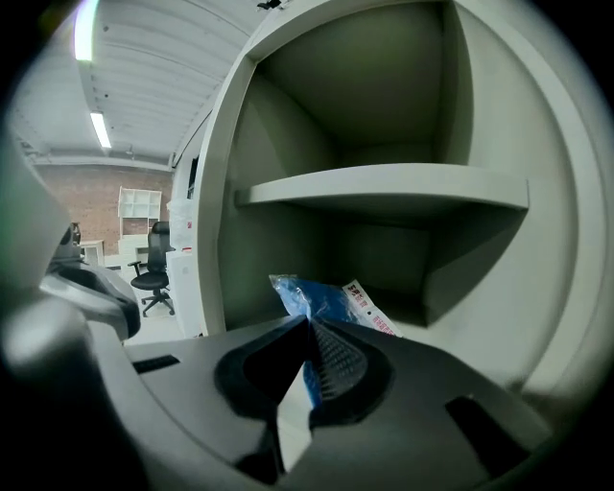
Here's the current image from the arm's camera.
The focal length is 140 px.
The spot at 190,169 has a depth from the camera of 246.6 cm.
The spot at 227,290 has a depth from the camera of 19.4 cm.
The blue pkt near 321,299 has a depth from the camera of 13.2 cm.
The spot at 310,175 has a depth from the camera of 11.7 cm.
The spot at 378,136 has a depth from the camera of 33.4 cm.
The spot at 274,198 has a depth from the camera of 14.3 cm.
